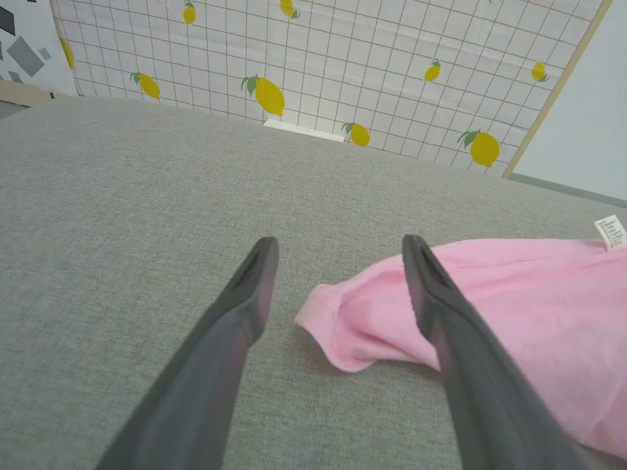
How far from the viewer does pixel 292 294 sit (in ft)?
0.62

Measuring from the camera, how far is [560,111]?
2.885 ft

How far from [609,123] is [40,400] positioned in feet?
4.29

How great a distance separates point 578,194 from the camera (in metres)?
1.02

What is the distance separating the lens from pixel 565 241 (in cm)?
24.1

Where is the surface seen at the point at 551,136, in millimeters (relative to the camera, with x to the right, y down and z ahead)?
(737, -305, 933)

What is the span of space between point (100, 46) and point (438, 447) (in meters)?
1.07

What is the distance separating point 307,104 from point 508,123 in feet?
1.66

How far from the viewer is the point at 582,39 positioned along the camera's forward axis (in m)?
0.61

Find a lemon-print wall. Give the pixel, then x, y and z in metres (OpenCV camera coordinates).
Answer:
[330, 58], at (0.039, -0.419, 0.734)

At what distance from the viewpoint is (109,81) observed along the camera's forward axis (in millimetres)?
868

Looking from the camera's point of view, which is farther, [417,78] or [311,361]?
[417,78]

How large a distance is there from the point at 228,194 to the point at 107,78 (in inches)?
34.79

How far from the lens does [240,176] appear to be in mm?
270

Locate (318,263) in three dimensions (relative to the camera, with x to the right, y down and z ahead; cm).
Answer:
(0.3, 1.8, 20.9)

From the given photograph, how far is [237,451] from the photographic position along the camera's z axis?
0.13m

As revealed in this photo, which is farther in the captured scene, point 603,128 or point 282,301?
point 603,128

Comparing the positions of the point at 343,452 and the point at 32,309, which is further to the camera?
the point at 32,309
